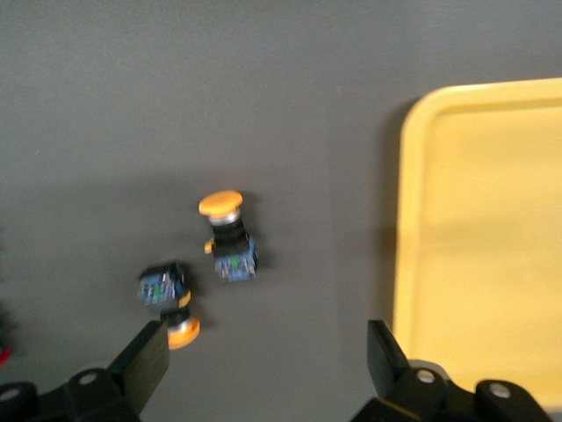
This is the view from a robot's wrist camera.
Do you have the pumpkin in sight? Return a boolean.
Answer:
false
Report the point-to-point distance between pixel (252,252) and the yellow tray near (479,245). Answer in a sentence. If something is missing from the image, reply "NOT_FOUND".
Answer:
In the real scene, pixel (252,252) and the yellow tray near (479,245) are separated by 217 mm, point to point.
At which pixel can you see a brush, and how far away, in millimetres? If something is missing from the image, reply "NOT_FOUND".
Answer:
NOT_FOUND
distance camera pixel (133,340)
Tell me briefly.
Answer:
From the lens, pixel (133,340) is about 132 mm away.
